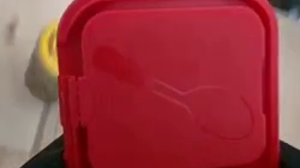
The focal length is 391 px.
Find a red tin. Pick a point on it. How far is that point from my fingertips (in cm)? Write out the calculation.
Where the fingertips would meet: at (174, 150), depth: about 10.9 cm
Red tin: at (171, 135), depth: about 8.1 cm
Forward = object depth - fingertip depth = 8.1 - 10.9 = -2.8 cm
Right of the fingertips: about -0.3 cm
Down from the fingertips: about -0.8 cm
Straight-line distance = sqrt(forward^2 + right^2 + down^2) = sqrt((-2.8)^2 + (-0.3)^2 + (-0.8)^2) = 2.9 cm
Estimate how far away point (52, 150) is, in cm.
8.9
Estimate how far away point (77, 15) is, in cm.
7.7
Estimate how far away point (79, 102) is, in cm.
7.8
